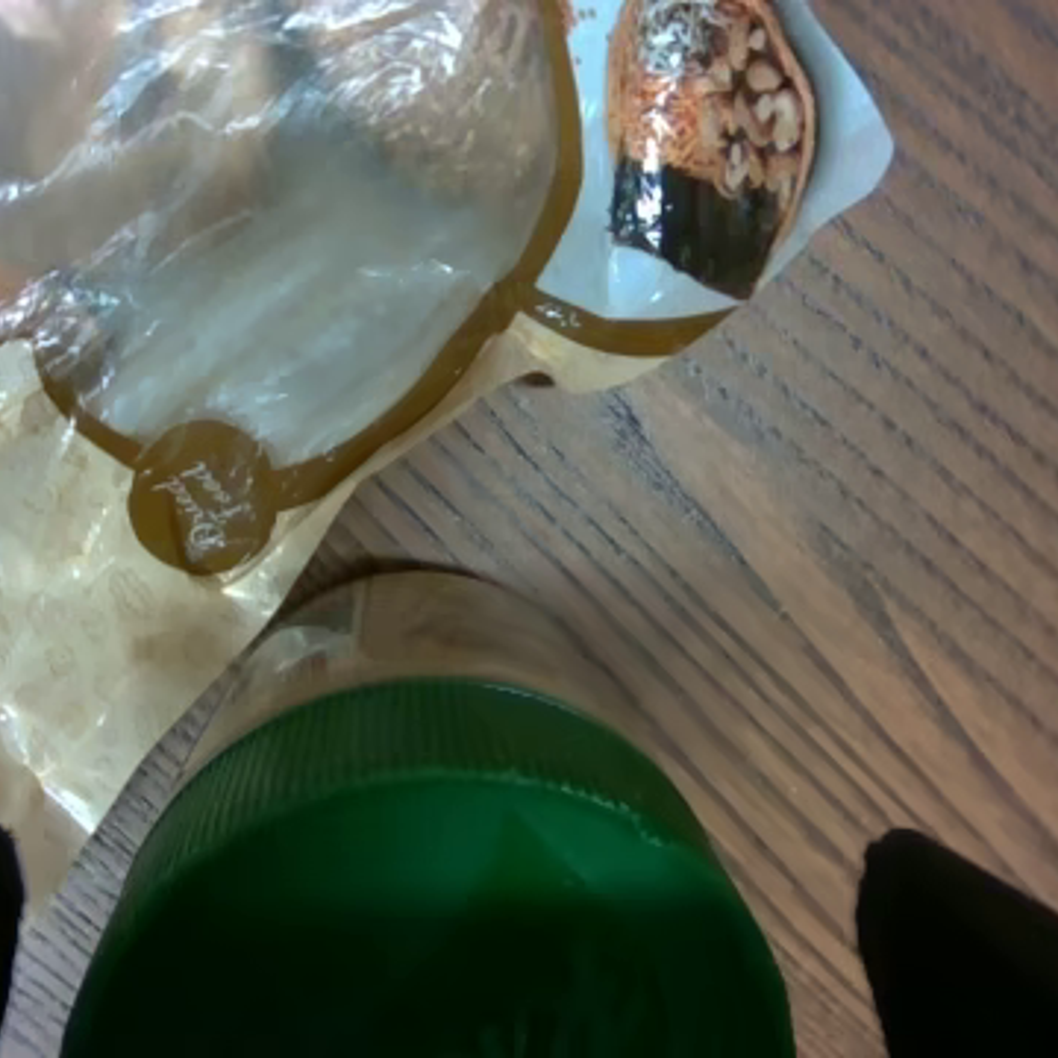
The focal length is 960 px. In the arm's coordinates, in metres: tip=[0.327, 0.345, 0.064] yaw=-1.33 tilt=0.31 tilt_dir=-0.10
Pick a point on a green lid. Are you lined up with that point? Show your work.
Green lid: pixel (430, 886)
Where the gripper would land: (456, 875)
Error right in the picture ~ -0.003 m
Error up in the picture ~ 0.007 m
Picture right, in the arm's axes = (cos(yaw), sin(yaw)) = (cos(-1.33), sin(-1.33)) = (0.238, -0.971)
Picture up, in the arm's axes = (-sin(yaw), cos(yaw)) = (0.971, 0.238)
Move = error right * picture right + error up * picture up = -0.003 * (0.238, -0.971) + 0.007 * (0.971, 0.238) = (0.006, 0.005) m
New position = tip + move = (0.327, 0.345) + (0.006, 0.005) = (0.333, 0.350) m
Length of the move = sqrt(0.006**2 + 0.005**2) = 0.008 m
Lined up (within 0.02 m)? 0.008 < 0.02, so yes
